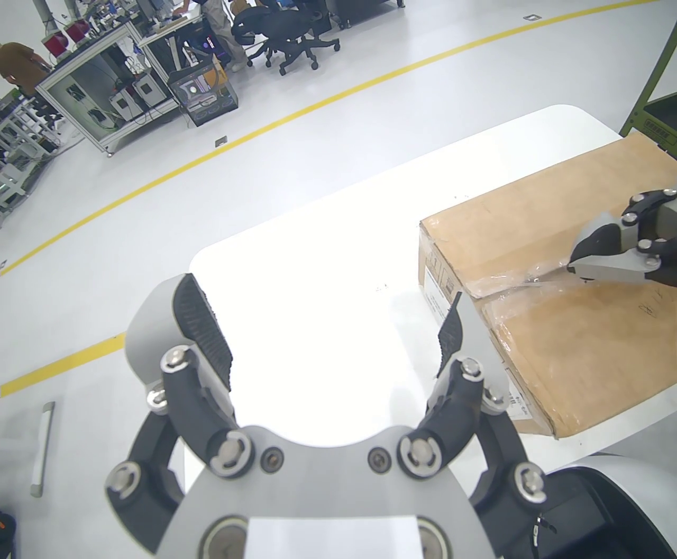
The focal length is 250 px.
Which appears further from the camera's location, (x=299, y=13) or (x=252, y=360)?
(x=299, y=13)

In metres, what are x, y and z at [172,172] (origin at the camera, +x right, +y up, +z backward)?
(-1.367, 0.956, -2.145)

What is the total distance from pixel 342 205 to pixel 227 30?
3377 millimetres

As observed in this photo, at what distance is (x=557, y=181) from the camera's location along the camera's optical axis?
0.280m

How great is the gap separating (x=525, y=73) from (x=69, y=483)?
11.916 ft

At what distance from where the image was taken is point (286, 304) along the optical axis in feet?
1.623

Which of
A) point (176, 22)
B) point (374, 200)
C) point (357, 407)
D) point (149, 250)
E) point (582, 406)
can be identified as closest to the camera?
point (582, 406)

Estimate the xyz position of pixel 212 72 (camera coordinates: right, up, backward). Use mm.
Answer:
(-1074, 1926, -2213)

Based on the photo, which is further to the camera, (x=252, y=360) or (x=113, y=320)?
(x=113, y=320)

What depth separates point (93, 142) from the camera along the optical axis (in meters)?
2.548

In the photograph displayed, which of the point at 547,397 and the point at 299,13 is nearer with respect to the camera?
the point at 547,397

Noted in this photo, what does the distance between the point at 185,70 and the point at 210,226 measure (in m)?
1.727

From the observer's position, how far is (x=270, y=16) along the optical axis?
7.425 feet

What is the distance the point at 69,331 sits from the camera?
1549 millimetres

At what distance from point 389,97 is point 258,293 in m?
2.050

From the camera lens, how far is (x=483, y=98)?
1606mm

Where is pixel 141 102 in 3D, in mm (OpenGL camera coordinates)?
(-1963, 1868, -2475)

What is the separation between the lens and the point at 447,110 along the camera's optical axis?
162.7 cm

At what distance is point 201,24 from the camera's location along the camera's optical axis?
7.424 ft

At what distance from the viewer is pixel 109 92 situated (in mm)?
2460

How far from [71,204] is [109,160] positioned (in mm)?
640

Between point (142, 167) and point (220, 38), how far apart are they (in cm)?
165.2

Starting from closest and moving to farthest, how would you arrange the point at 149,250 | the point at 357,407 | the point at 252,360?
the point at 357,407, the point at 252,360, the point at 149,250
